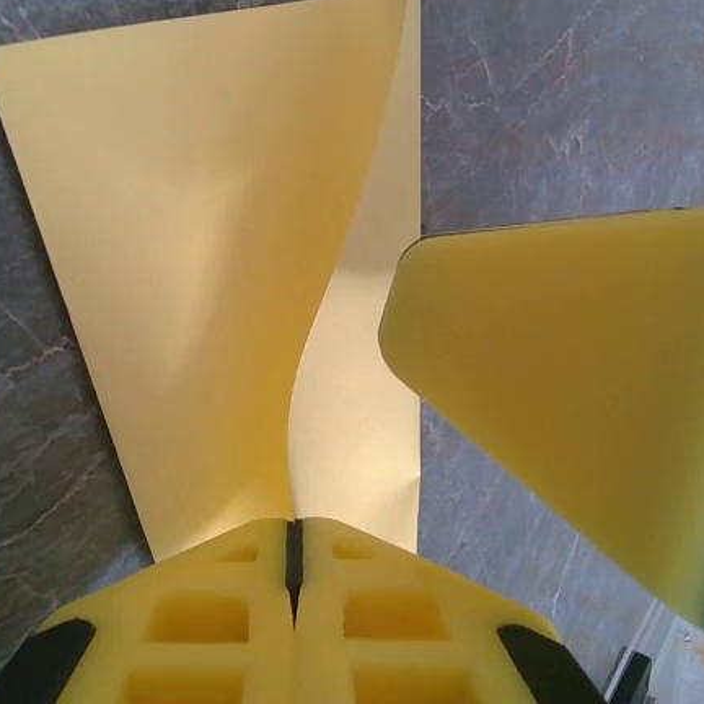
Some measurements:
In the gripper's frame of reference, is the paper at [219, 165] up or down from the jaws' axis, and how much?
up: 5.0cm
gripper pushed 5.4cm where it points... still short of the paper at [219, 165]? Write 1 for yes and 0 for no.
0
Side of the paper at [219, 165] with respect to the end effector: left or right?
left
